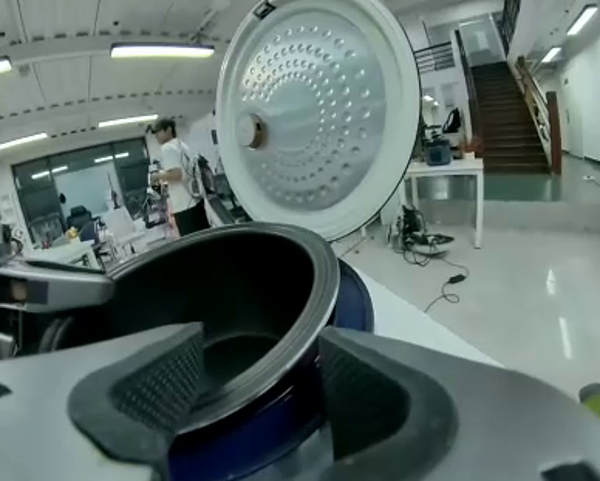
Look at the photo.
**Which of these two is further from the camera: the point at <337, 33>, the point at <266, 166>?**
point at <266, 166>

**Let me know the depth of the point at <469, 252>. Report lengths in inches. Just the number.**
76.5

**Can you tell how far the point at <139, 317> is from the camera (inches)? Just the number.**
6.9

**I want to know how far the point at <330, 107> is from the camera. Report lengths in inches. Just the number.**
7.5

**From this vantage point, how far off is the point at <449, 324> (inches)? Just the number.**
53.1

